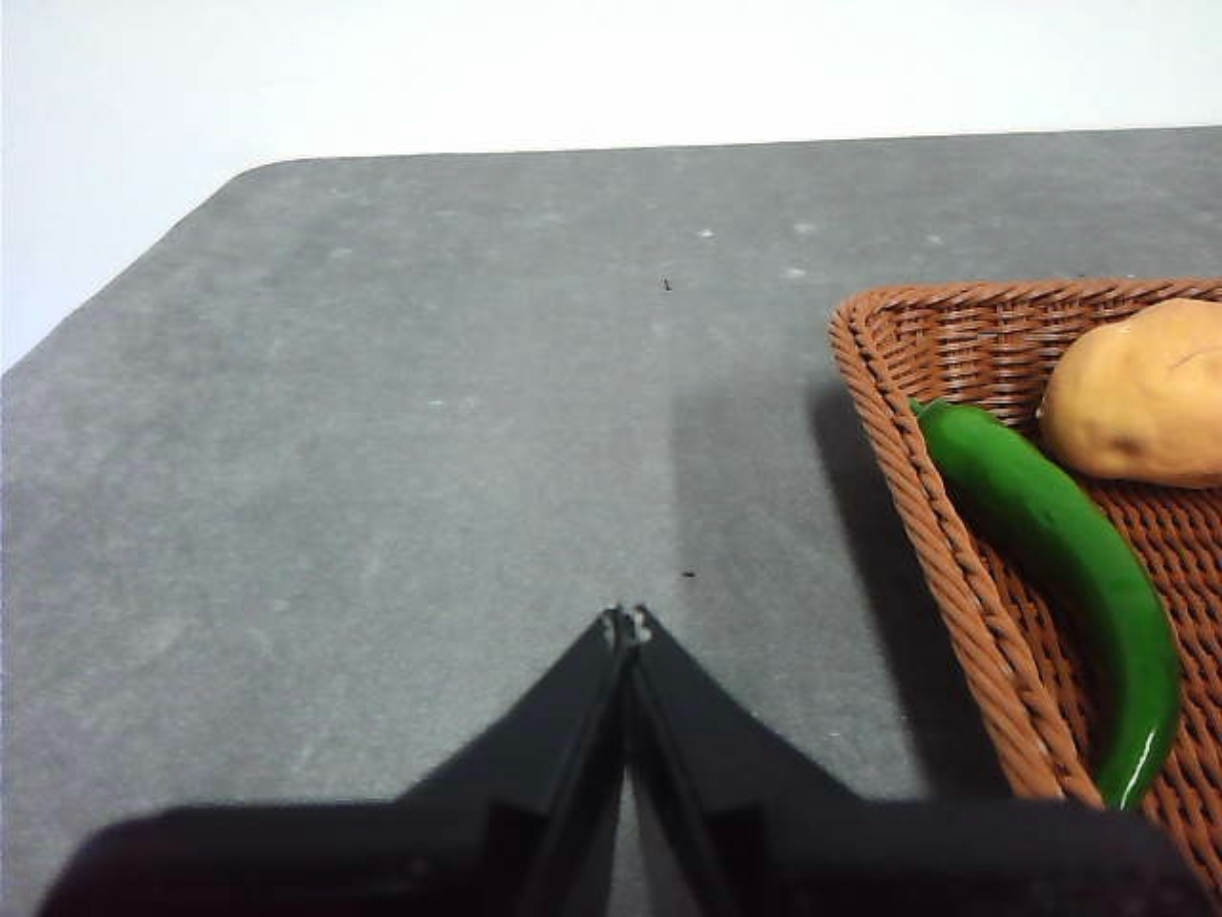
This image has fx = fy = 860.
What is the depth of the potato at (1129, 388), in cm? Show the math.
Real span ≈ 5.5 cm
Edges: (1129, 318), (1129, 478)
Span in pixels = 478 − 318 = 160 px
Depth = focal length × real span ÷ span in pixels = 860 × 5.5 ÷ 160 = 29.6 cm
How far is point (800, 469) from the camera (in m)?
0.35
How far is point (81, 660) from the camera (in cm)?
28.0
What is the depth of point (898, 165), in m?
0.66
